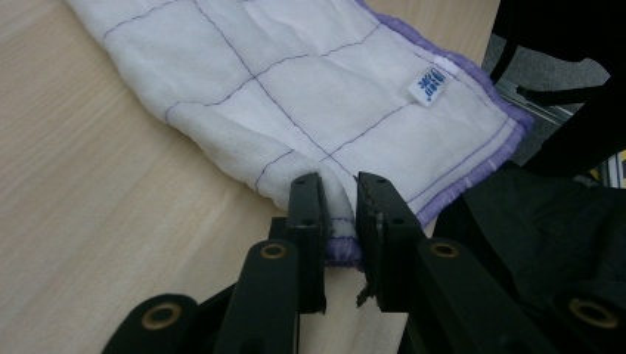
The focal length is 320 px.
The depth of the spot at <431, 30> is 19.2 centimetres.
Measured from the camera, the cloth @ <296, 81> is 13.7 centimetres away.
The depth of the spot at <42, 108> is 11.8 centimetres.
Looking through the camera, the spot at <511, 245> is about 25.0 centimetres away.
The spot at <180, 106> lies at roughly 10.4 centimetres from the camera.
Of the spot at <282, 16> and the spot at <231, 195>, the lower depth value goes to the spot at <231, 195>.
